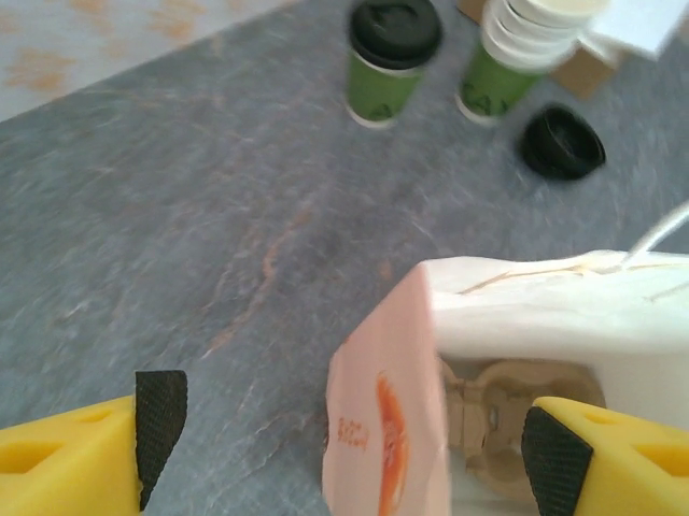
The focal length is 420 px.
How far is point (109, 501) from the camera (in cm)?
7.3
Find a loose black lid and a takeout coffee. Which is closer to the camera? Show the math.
Loose black lid: at (562, 140), depth: about 47.2 cm
Takeout coffee: at (393, 59), depth: about 36.5 cm
Compare the depths: 36.5 < 47.2
Answer: takeout coffee
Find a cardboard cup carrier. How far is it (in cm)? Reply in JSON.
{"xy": [490, 414], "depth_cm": 35.1}
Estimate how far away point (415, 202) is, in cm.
44.5
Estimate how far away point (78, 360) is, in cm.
35.5
